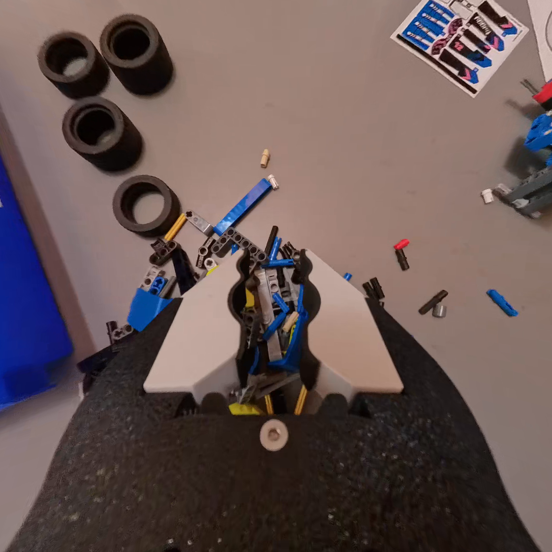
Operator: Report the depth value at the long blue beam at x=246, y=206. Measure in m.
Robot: 0.171
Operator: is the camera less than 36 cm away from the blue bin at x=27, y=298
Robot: yes
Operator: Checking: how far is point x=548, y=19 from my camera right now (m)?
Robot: 0.187
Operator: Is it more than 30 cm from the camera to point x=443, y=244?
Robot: no
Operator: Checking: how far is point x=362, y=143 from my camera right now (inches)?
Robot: 7.2
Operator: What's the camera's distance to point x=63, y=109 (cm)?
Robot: 18.1
